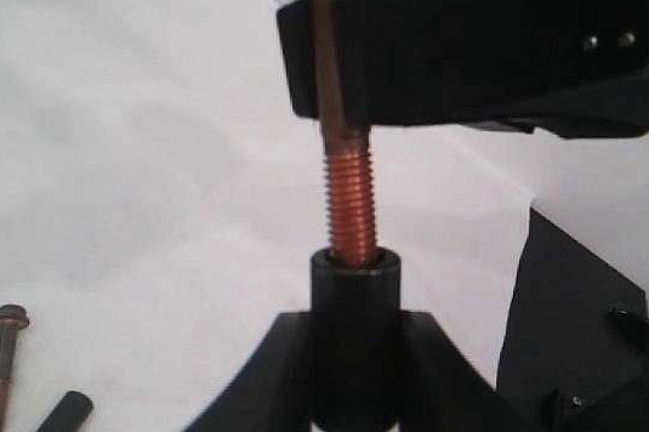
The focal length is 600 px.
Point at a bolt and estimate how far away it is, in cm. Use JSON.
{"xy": [10, 319], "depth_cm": 34.4}
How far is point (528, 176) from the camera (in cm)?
73.5
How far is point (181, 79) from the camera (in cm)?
59.1
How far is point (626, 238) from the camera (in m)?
0.710
